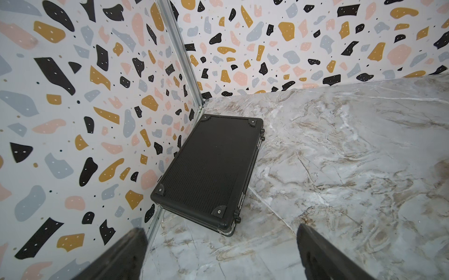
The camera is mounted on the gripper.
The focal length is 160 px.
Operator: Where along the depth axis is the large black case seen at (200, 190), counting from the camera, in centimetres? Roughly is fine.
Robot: 35 centimetres
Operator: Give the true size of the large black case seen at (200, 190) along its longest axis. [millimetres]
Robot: 286 millimetres
